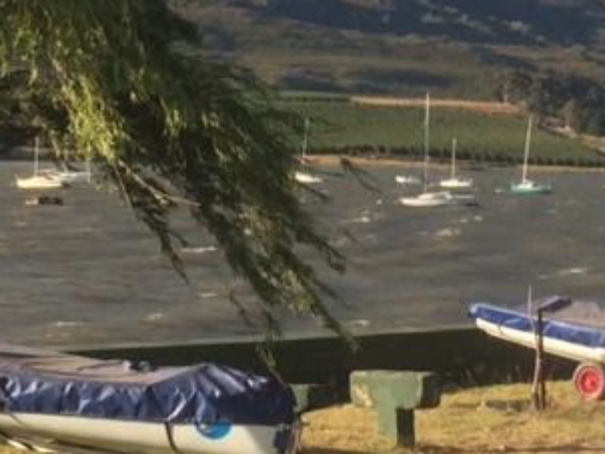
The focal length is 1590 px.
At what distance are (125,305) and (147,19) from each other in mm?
49002

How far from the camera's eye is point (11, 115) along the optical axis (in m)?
13.2

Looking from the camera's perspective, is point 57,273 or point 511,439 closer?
point 511,439

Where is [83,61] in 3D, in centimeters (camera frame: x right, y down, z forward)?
(-159, -121, 1162)

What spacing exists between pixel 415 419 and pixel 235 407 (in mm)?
5642

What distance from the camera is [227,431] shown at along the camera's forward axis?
15292 mm

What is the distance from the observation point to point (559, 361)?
25.9 meters

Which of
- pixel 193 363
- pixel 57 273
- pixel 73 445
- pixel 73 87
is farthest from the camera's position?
pixel 57 273

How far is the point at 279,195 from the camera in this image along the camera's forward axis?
13979mm

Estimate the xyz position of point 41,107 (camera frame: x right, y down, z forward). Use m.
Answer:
(-2.13, -0.98, 13.06)

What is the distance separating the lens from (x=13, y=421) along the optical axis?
671 inches

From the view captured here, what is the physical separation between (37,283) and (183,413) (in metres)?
54.8

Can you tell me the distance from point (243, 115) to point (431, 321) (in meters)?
44.1

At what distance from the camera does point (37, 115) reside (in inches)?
515

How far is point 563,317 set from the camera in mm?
25837

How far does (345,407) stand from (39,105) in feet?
34.6

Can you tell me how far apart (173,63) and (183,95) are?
68 centimetres

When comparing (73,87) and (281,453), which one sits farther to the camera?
(281,453)

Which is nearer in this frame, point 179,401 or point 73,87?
point 73,87

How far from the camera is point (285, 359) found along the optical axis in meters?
23.7

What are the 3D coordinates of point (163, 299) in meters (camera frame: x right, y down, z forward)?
(-5.54, 2.86, 63.94)

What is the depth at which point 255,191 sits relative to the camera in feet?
45.4

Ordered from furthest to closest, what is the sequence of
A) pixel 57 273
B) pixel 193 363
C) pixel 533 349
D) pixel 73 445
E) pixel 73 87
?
pixel 57 273, pixel 533 349, pixel 193 363, pixel 73 445, pixel 73 87
